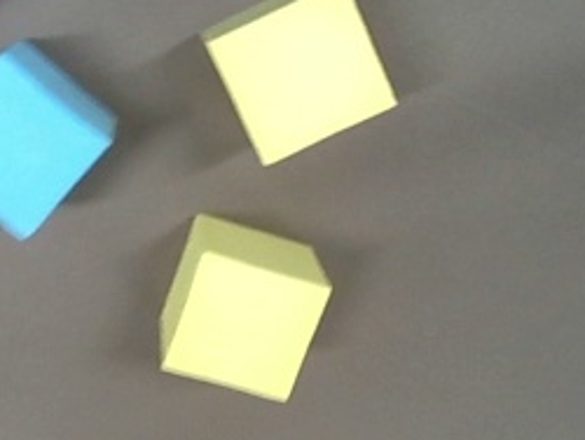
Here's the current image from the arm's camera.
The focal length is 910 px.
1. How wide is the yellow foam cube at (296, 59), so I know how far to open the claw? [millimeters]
64 mm
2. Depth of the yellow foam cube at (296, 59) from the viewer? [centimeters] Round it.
38 cm
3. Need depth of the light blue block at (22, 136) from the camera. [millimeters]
388 mm
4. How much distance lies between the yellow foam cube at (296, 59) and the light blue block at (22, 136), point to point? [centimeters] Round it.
12 cm
